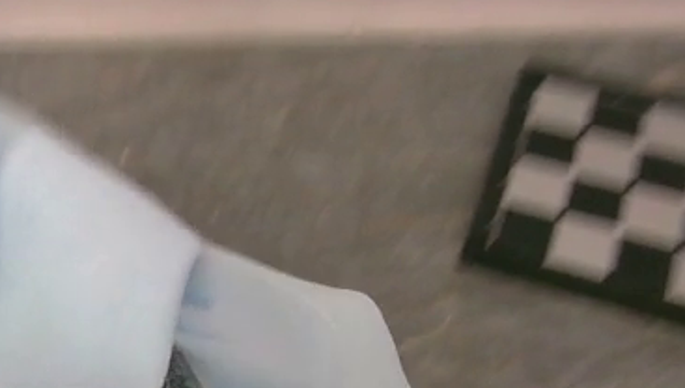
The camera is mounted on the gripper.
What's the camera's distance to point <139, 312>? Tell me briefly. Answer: Point <139, 312> has a depth from the camera of 13.1 cm.
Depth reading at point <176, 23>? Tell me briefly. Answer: Looking through the camera, point <176, 23> is about 70.5 cm away.
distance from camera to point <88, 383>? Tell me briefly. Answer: The distance between the lens and point <88, 383> is 12.1 cm.
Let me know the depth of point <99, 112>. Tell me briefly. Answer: The photo places point <99, 112> at a depth of 65.4 cm.
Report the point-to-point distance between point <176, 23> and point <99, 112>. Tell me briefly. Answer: Between point <176, 23> and point <99, 112>, the distance is 11.0 cm.
